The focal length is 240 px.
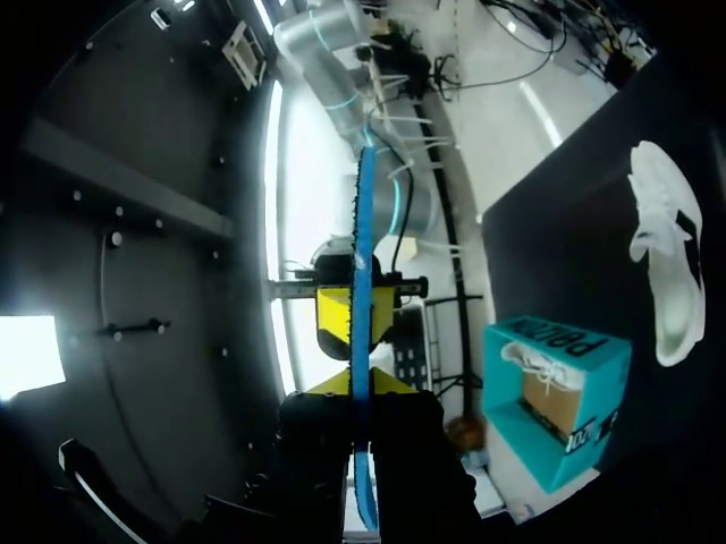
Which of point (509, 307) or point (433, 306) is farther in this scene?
point (433, 306)

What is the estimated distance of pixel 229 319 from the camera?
286.8 centimetres

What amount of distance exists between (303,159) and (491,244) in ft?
10.93

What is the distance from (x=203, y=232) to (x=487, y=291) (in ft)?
10.84

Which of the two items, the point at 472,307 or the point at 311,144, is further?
the point at 311,144

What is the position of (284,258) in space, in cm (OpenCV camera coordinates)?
(-111.7, -27.7, 320.2)

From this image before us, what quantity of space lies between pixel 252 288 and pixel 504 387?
9.934 ft

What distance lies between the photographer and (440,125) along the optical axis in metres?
2.73

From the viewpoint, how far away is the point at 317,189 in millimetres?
3214

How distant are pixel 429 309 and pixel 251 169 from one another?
3252 millimetres

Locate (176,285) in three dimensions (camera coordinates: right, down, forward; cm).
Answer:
(-202.2, 6.7, 199.7)

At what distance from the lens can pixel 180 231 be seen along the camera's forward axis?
2.01 m

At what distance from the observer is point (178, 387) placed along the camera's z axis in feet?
5.56

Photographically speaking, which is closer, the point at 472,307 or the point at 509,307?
the point at 509,307

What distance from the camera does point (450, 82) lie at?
1.86 m

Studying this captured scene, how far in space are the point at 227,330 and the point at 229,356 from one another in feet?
1.17

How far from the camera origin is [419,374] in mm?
2629

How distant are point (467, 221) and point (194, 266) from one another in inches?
132.14

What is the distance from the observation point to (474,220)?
8.126 ft

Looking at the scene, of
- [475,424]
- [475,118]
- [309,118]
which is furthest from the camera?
[309,118]

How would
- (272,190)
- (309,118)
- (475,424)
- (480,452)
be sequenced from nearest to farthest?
(480,452)
(475,424)
(272,190)
(309,118)

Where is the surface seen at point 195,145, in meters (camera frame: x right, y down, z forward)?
(-2.273, -1.798, 2.253)

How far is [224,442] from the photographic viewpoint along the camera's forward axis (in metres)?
2.06
